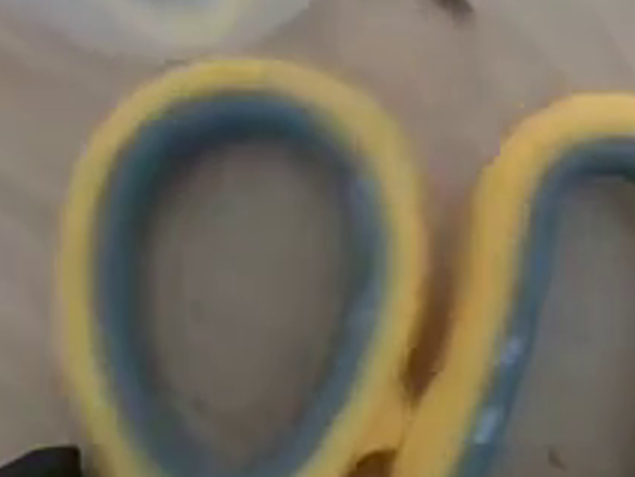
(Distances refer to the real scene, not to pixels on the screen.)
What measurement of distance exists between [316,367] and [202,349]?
0.043ft

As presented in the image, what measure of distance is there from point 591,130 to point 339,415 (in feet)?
0.129

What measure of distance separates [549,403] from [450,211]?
0.025 meters

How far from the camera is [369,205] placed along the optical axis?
10.2 centimetres

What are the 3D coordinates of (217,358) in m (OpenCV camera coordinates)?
(-0.012, 0.014, 0.111)

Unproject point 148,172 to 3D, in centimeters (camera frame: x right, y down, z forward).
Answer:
(-1.8, -0.7, 10.4)

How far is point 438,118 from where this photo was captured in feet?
0.367

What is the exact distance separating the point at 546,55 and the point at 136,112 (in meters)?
0.047

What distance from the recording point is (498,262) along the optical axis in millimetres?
101

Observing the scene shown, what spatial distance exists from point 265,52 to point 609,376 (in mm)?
54

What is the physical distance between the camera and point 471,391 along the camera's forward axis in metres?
0.100

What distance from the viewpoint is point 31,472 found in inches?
3.68

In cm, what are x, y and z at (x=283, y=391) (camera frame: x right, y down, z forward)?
(-0.4, 1.8, 11.0)

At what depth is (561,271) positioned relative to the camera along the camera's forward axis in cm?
11.0

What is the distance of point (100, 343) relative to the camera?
10.2 centimetres

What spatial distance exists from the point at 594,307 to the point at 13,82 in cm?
7.2

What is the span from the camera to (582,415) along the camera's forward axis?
110mm

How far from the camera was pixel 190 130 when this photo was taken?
104 mm
